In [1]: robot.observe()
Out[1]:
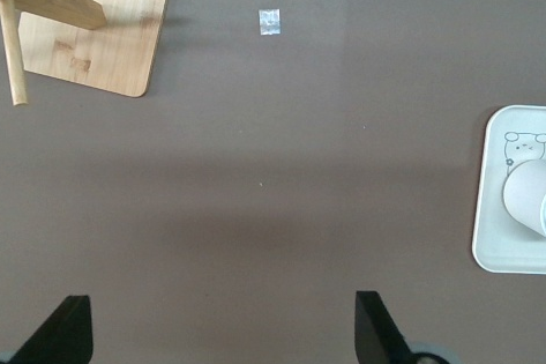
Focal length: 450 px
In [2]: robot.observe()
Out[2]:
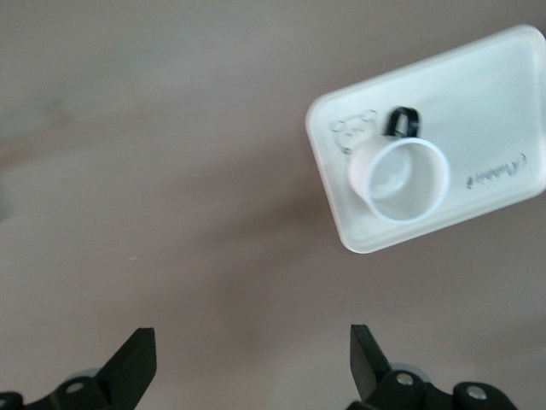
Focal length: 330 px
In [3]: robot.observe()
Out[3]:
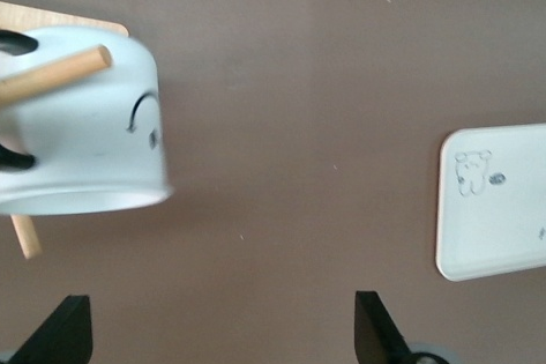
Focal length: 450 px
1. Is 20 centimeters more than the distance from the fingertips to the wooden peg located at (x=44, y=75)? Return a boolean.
true
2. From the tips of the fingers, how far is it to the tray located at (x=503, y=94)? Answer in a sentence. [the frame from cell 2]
The tray located at (x=503, y=94) is located 44.8 centimeters from the end effector's fingertips.
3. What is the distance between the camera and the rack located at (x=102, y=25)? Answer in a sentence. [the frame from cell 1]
Measured from the camera, the rack located at (x=102, y=25) is 52.8 centimeters away.
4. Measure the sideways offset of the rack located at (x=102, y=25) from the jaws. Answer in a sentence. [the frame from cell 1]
With respect to the gripper tips, the lateral displacement of the rack located at (x=102, y=25) is 17.0 centimeters to the left.
